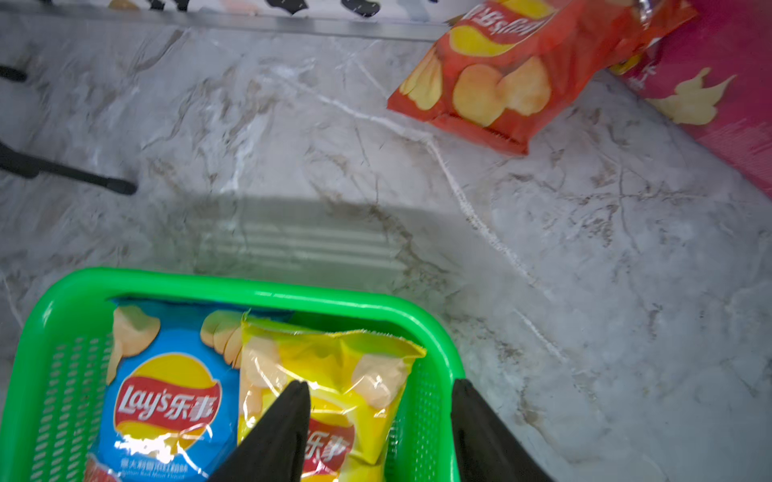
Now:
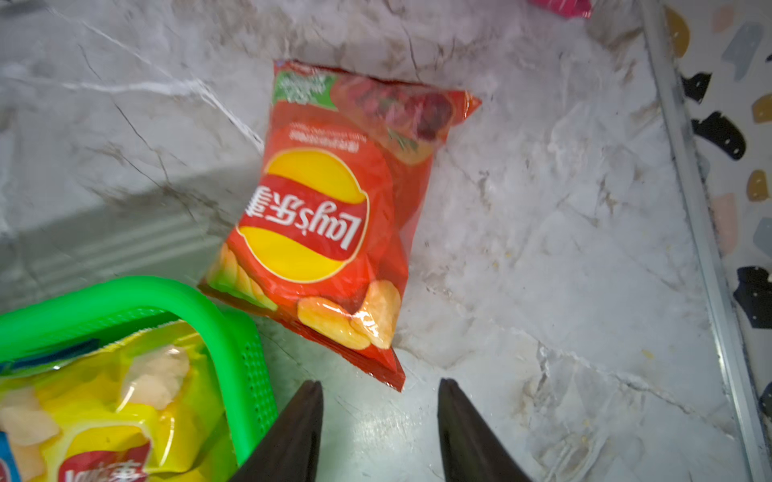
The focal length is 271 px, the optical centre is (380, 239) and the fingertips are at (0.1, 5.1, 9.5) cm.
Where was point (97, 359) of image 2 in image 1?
[322, 339]
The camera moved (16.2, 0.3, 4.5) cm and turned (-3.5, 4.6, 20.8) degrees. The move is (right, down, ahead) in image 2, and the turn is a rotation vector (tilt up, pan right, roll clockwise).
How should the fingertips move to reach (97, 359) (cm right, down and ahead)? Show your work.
In image 1: (322, 339)
Lens distortion: small
Without the rotation = (322, 339) rotated by (3.5, -4.6, -20.8) degrees = (337, 340)
Disparity in x = 337 - 97 = 240 px
Pixels from centre = 337 - 380 = -43 px
Depth = (focal length * move right - pixels from centre * move ahead) / disparity = (271 * 16.2 - (-43) * 4.5) / 240 = (4390.2 - (-193.5)) / 240 = 4583.7 / 240 = 19.1 cm
Right of the camera ~ -20.0 cm
Down from the camera ~ 7.9 cm
From the fingertips = (right, down, depth) - fingertips = (-20.0, 7.9, 19.1) - (0.1, 5.1, 9.5) = (-20.1, 2.8, 9.6) cm
Would closing now pinch that exact spot? no
